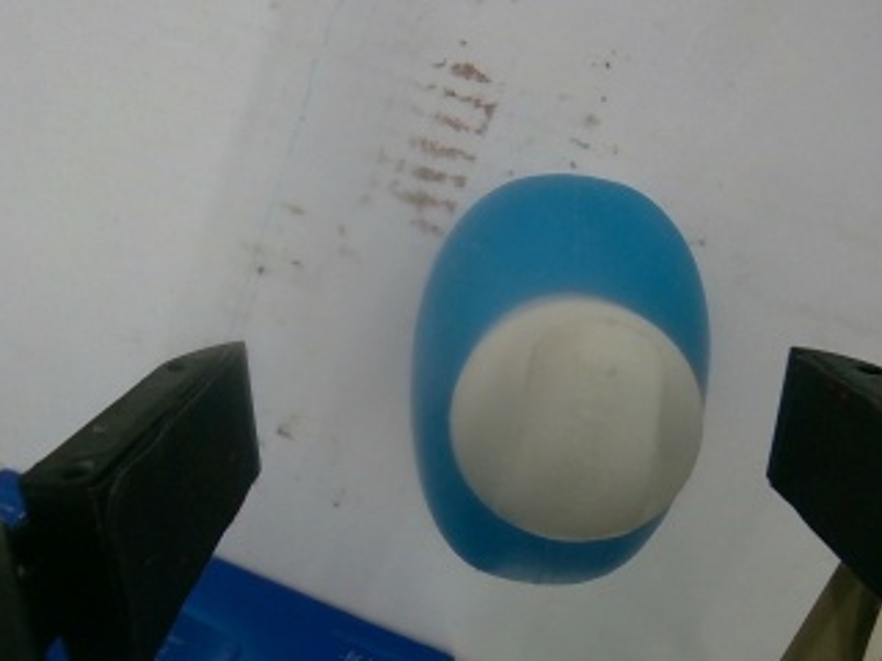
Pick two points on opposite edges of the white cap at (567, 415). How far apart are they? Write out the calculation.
Real size ≈ 3.2 cm
Endpoints: (464, 364), (688, 477)
Size in pixels = √((688 - 464)² + (477 - 364)²) = 251 px
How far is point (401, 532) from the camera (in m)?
0.278
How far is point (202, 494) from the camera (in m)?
0.081
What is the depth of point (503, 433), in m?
0.074
